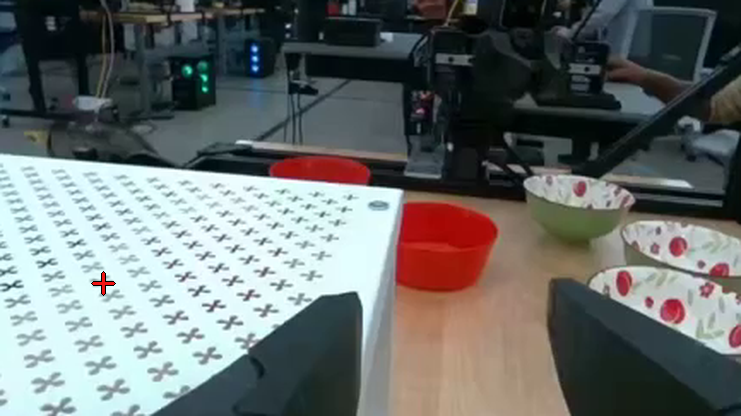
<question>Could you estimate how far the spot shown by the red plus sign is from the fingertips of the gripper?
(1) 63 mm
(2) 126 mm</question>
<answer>2</answer>
